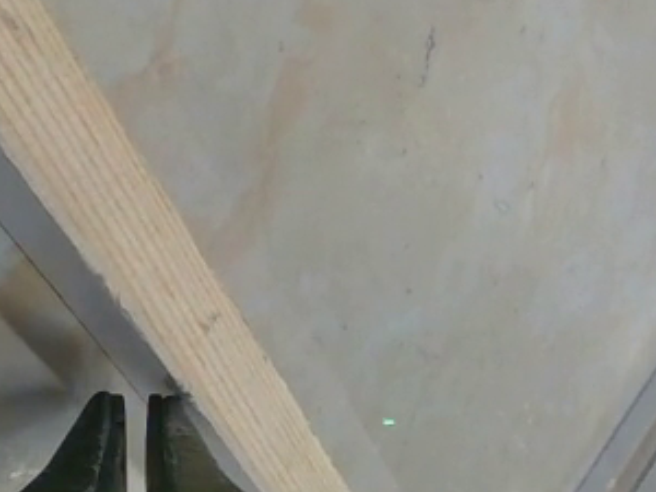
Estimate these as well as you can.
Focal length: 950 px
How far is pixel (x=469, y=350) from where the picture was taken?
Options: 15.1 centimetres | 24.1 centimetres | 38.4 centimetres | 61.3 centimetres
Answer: 24.1 centimetres
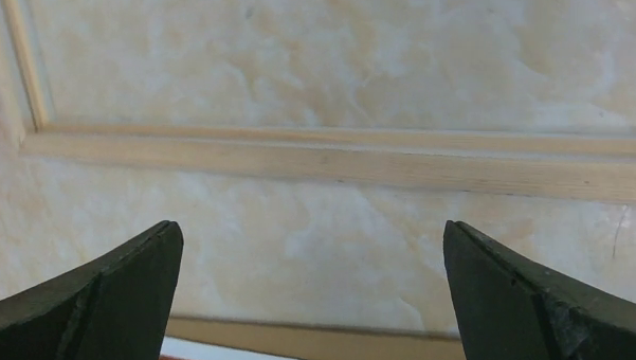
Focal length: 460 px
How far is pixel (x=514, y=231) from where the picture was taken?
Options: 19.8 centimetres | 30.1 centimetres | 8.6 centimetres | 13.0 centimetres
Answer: 19.8 centimetres
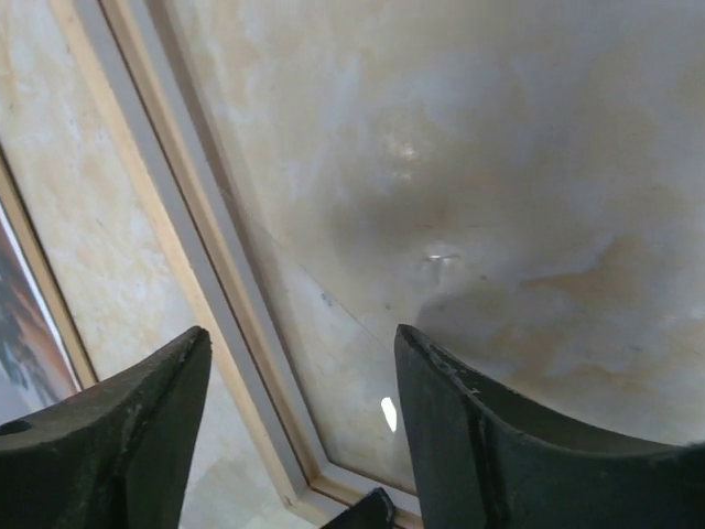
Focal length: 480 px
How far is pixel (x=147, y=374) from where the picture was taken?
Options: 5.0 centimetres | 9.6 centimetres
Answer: 9.6 centimetres
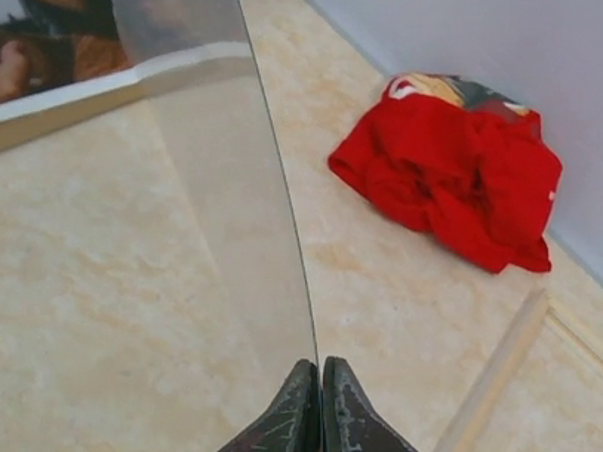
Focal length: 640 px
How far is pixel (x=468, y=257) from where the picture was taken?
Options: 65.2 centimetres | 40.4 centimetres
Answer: 65.2 centimetres
